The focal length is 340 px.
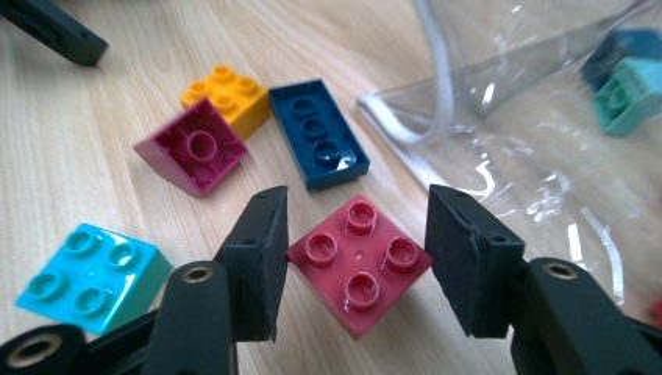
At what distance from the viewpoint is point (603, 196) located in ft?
0.570

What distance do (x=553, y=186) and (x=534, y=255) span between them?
46 mm

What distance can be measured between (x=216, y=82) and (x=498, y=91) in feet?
0.549

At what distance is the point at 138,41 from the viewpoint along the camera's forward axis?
219mm

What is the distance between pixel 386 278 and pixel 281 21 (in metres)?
0.217

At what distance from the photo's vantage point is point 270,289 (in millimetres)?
76

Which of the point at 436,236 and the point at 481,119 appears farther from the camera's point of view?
the point at 481,119

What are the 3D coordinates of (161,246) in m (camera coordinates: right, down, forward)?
(-0.071, 0.024, 0.141)

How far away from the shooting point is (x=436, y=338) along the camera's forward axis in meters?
0.129

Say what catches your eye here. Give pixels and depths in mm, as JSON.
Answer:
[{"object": "yellow brick", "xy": [227, 94], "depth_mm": 162}]

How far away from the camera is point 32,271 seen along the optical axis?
5.18 inches

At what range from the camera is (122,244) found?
0.383 ft

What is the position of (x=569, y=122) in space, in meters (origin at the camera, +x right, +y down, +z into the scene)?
(0.146, -0.040, 0.206)

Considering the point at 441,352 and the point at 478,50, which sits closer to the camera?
the point at 441,352

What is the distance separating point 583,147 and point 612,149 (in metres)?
0.019

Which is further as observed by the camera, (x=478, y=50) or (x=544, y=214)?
(x=478, y=50)

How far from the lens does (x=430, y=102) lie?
0.202m

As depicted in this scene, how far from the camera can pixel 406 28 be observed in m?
0.252
